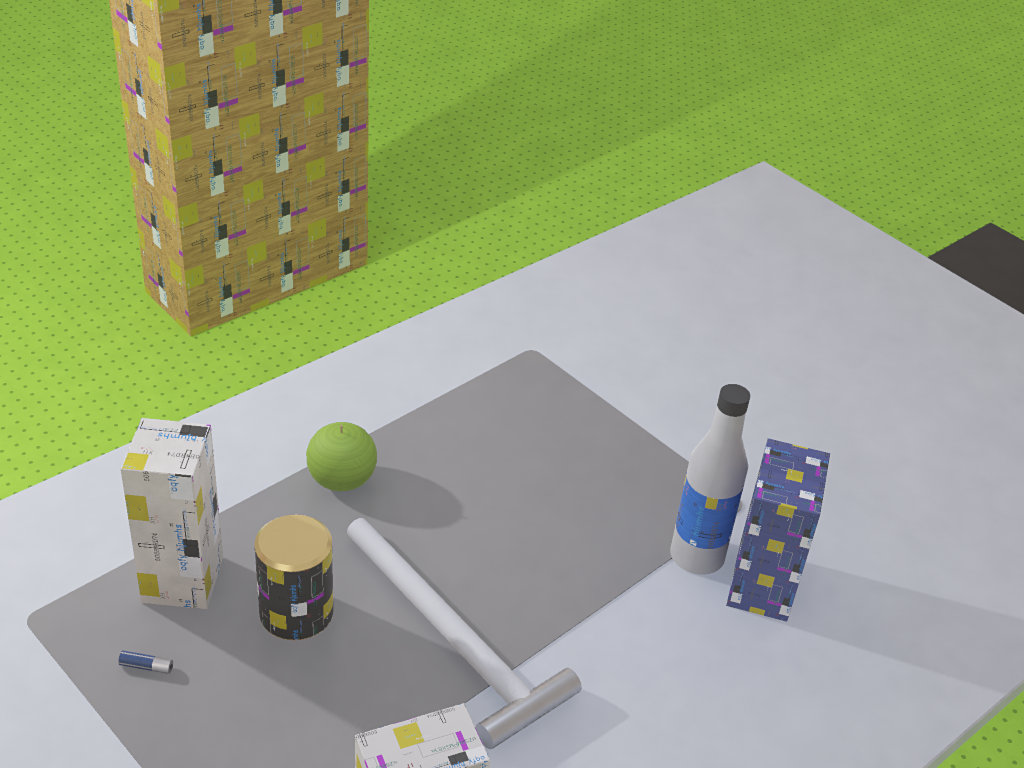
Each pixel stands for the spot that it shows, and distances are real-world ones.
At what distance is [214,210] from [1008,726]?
1.77m

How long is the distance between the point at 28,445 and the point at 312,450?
135.8 cm

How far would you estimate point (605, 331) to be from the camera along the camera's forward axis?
1794 mm

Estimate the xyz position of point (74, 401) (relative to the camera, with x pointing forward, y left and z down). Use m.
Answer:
(2.762, 0.875, 0.035)

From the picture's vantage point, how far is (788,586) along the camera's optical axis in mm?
1409

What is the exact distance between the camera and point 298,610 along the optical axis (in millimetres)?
1342

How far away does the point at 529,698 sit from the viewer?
51.57 inches

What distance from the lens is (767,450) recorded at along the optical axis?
140.2 cm

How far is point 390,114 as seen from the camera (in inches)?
146.17

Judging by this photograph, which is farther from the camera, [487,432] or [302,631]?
[487,432]

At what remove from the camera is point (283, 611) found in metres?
1.34

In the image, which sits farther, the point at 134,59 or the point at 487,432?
the point at 134,59

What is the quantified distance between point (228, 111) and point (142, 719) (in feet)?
5.37

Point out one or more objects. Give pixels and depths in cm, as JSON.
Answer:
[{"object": "battery", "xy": [145, 662], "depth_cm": 132.6}, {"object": "can", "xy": [294, 576], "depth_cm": 130.9}]

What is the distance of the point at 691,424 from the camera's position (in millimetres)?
1668

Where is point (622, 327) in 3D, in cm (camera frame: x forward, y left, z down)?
(180.3, -14.4, -7.4)

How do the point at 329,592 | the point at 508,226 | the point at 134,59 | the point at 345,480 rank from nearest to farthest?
the point at 329,592
the point at 345,480
the point at 134,59
the point at 508,226

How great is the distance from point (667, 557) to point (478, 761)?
1.524ft
